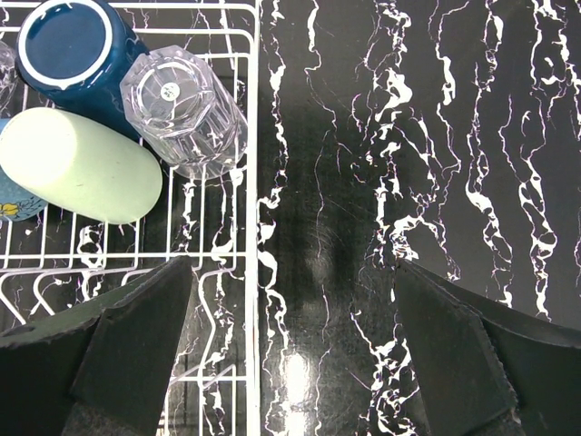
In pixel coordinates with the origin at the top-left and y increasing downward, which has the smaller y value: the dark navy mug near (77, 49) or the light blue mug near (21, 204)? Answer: the dark navy mug
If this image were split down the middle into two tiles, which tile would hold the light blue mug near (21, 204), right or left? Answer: left
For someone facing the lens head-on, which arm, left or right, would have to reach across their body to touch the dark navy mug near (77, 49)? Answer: left
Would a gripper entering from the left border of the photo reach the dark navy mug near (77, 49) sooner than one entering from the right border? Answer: yes
